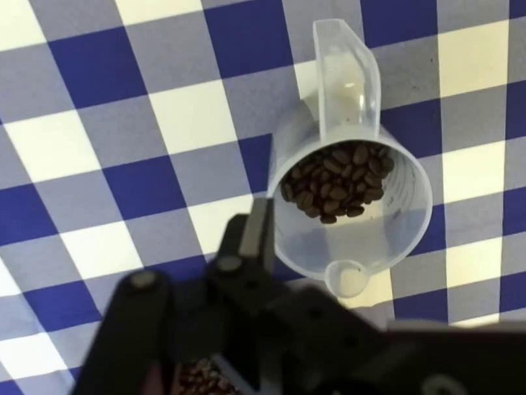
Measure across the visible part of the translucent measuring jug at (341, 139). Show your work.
True span ≈ 15.4 cm
Endpoints: (326, 19), (362, 290)
Apparent span = √((362 − 326)² + (290 − 19)²) = 273 px
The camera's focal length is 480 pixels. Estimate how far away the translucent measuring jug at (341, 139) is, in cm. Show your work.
Depth = focal length × true span ÷ apparent span = 480 × 15.4 ÷ 273 = 27.1 cm
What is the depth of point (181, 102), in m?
0.291
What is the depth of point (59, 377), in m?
0.386
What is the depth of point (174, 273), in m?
0.351
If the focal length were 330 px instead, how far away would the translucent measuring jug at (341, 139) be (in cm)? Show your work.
Depth = focal length × true span ÷ apparent span = 330 × 15.4 ÷ 273 = 18.6 cm
